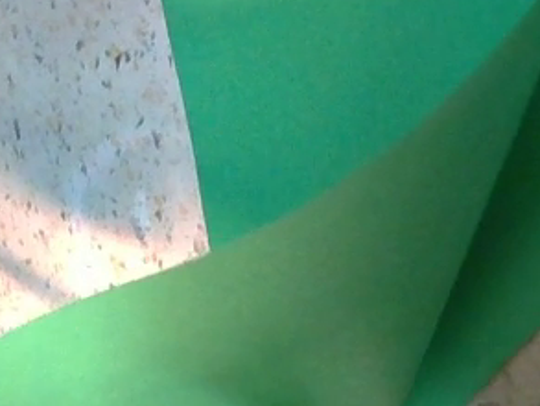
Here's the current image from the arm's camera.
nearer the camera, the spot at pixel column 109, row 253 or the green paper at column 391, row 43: green paper at column 391, row 43
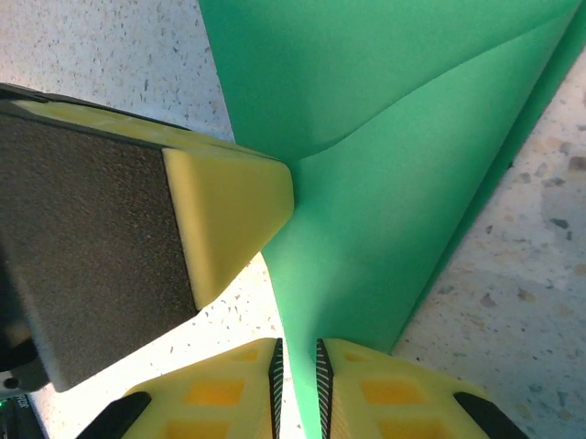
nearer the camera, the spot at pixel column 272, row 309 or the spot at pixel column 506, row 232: spot at pixel column 506, row 232
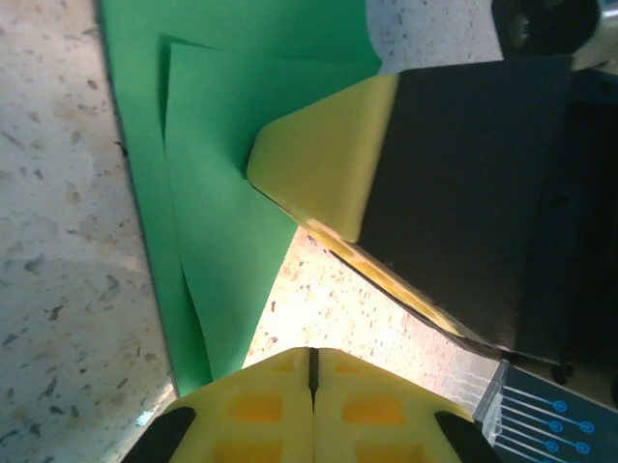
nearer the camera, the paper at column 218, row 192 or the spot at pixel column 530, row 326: spot at pixel column 530, row 326
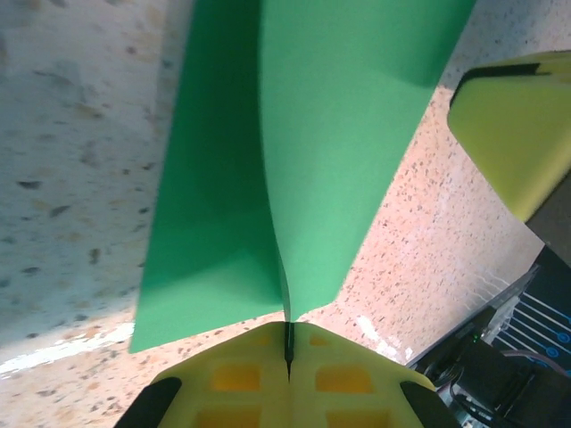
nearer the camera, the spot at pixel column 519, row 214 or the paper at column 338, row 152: spot at pixel column 519, row 214
